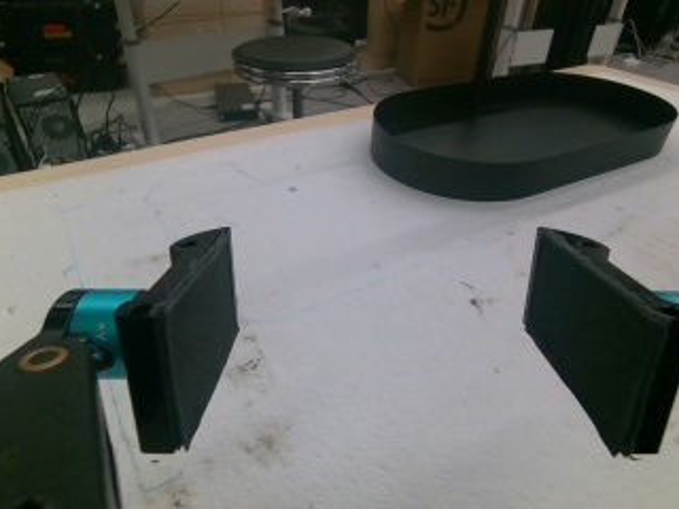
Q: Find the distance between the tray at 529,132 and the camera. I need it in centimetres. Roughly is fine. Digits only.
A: 43
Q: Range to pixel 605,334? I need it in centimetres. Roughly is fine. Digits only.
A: 8
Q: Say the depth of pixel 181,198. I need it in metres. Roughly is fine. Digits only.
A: 0.32
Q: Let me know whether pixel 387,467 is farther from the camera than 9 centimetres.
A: Yes.
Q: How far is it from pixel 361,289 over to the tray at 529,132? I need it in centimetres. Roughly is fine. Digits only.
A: 28
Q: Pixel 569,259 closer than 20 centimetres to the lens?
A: Yes.
